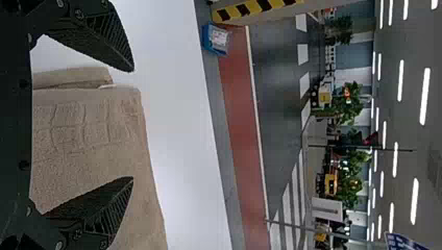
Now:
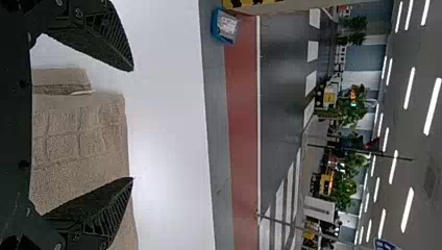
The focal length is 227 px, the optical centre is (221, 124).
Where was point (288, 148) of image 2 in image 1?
[289, 151]
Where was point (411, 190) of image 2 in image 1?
[416, 181]
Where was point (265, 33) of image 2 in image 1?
[255, 41]
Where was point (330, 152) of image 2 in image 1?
[332, 151]
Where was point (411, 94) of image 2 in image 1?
[403, 86]
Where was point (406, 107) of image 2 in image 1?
[399, 99]
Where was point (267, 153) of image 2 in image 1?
[269, 158]
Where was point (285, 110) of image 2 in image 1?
[282, 114]
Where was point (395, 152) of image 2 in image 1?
[395, 144]
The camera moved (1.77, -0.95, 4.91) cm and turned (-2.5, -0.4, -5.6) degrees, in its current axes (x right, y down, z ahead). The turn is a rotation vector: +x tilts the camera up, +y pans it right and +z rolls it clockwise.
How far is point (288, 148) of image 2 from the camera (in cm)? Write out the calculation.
In image 1: (289, 151)
Lens distortion: small
Corrected for the turn = (289, 151) rotated by (2.5, 0.4, 5.6) degrees = (288, 148)
Shift in x = 288 − 288 = 0 px, too small to triangulate
Depth ≈ 507.7 cm
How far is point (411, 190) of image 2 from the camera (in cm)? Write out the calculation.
In image 1: (416, 181)
Lens distortion: small
Corrected for the turn = (416, 181) rotated by (2.5, 0.4, 5.6) degrees = (410, 190)
Shift in x = 410 − 411 = -1 px, too small to triangulate
Depth ≈ 546.6 cm
